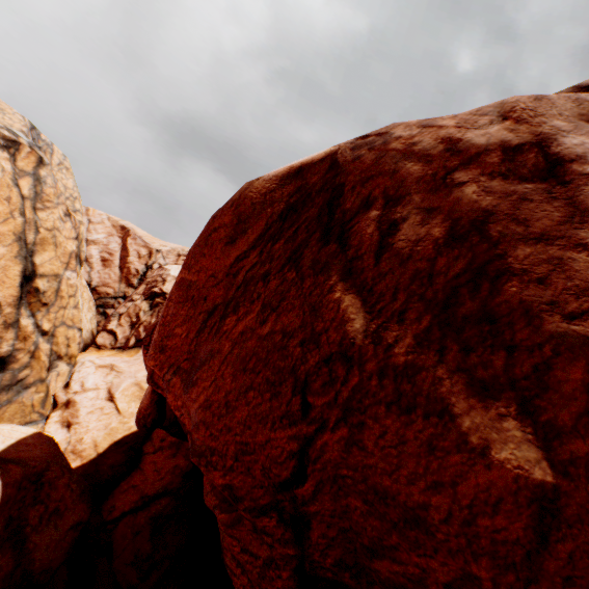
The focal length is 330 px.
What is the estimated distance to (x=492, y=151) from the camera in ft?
15.9

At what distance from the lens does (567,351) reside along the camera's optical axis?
135 inches

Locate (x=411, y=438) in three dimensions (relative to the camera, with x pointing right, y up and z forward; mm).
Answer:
(1314, -1618, 3794)

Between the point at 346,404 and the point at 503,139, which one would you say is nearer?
the point at 346,404

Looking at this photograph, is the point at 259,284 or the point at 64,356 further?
the point at 64,356

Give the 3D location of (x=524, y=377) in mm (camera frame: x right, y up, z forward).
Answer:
(2380, -860, 3533)

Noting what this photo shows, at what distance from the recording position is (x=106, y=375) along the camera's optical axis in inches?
946

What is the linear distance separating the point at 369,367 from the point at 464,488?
1.53 m

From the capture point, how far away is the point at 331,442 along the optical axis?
4498 mm

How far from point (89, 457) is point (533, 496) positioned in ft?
80.1

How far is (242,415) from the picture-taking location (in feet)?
17.6

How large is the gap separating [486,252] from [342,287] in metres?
1.88

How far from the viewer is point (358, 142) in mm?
6170

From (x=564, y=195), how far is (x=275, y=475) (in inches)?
212

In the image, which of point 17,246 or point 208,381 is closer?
point 208,381

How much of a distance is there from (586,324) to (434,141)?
3.30 metres

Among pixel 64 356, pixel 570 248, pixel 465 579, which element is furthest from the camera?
pixel 64 356

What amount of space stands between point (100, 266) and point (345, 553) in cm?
4229

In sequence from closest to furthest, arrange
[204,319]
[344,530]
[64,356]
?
[344,530], [204,319], [64,356]

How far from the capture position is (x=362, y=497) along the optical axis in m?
4.40

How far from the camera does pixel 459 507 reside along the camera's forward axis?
3399 millimetres

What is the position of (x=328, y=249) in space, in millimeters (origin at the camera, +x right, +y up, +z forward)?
(537, 710, 5265)

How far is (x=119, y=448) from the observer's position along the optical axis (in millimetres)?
21734
